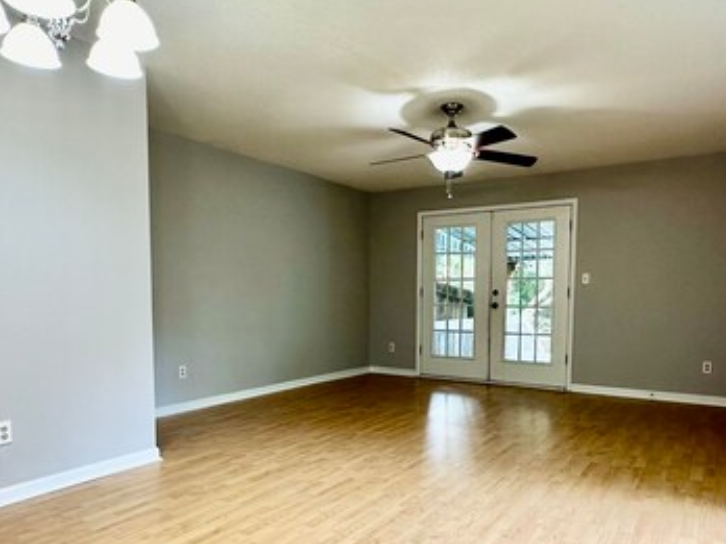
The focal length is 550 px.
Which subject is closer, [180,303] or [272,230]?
[180,303]

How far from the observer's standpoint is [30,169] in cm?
297

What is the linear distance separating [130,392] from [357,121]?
2.63 m

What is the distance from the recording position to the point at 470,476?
3133 mm

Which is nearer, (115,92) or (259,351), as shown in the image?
(115,92)

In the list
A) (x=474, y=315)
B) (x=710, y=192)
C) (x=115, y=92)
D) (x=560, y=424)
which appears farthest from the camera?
(x=474, y=315)

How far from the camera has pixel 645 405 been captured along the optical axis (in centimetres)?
515

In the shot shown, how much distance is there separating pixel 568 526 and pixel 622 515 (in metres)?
0.33

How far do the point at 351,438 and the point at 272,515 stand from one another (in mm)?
1481

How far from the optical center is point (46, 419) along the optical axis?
2.94m

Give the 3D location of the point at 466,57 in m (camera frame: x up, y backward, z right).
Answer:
(1.18, -3.28, 0.59)

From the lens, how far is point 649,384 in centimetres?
546

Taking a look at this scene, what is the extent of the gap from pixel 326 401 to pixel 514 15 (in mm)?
3835

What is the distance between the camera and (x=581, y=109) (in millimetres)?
4097

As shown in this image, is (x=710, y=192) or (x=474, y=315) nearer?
(x=710, y=192)

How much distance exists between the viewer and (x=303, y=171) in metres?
6.35

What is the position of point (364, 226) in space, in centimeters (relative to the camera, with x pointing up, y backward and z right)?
(55, -737, 3)

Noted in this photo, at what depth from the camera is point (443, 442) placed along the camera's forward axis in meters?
3.88

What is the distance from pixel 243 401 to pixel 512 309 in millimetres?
3178

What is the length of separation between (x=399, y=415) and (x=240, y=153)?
9.75ft

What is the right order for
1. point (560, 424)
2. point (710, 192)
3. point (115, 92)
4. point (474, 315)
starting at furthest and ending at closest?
point (474, 315)
point (710, 192)
point (560, 424)
point (115, 92)

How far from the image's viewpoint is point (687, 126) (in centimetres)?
443

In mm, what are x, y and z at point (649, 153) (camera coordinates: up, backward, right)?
(1082, -5290, 2722)
